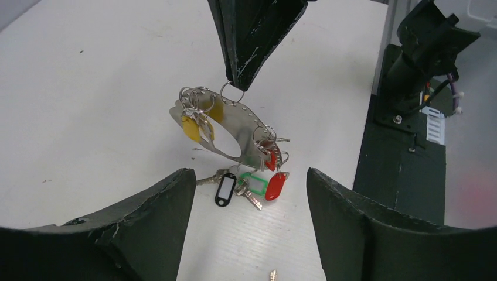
Input: hey, could you tell me where the green tag is compared to the gripper's fingertips? i'd like x, y, z in m, with the camera's axes being x right, y forward, z up.
Output: (0.011, 0.210, -0.040)
Input: From the gripper's fingertips, what is the position of the red-capped key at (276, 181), in m? Axes: x right, y forward, z up.
Output: (0.035, 0.185, -0.033)
